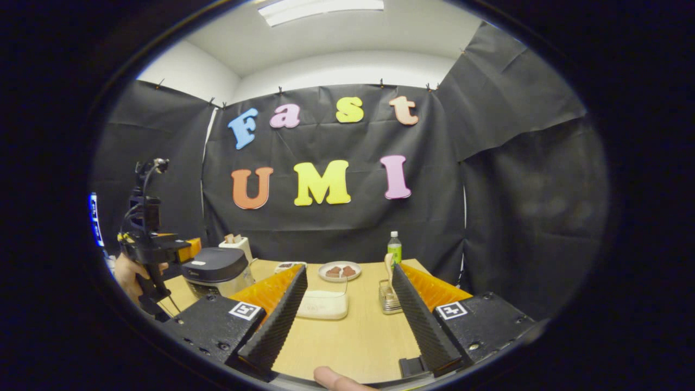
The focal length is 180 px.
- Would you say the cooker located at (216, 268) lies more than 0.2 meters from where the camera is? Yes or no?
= yes
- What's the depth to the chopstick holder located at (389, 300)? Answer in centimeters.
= 40.5
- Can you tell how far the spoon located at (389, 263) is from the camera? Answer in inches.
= 20.3
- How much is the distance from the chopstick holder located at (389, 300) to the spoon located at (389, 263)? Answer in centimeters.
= 14.4
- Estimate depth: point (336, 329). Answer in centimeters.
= 34.9
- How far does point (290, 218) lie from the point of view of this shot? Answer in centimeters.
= 104.4
